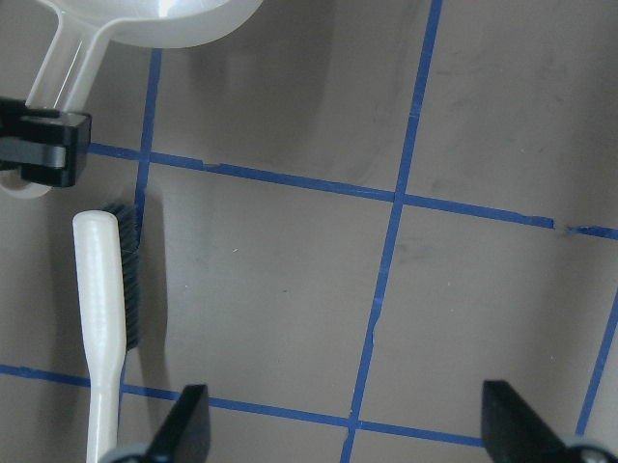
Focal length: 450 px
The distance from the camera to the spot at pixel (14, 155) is 23.1cm.
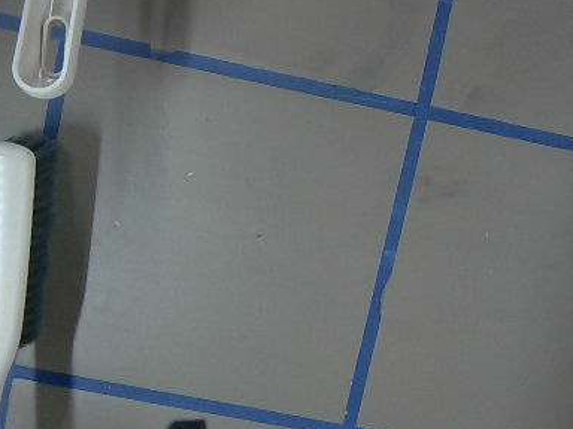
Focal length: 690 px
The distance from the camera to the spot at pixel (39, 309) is 50.4cm.
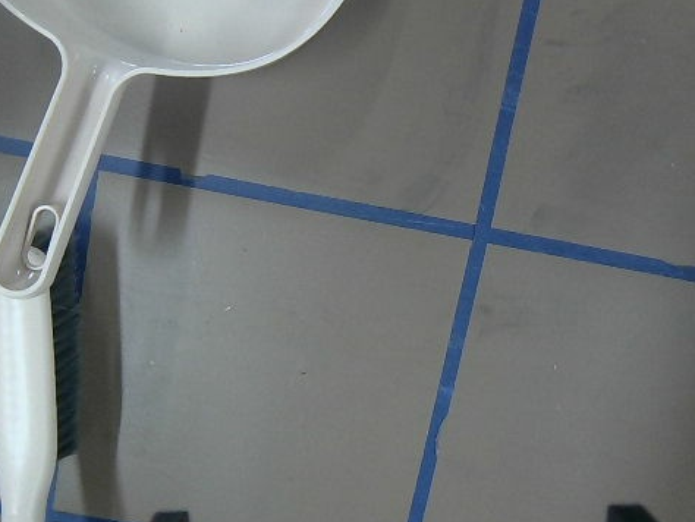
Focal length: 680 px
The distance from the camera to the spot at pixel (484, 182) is 41.5cm.
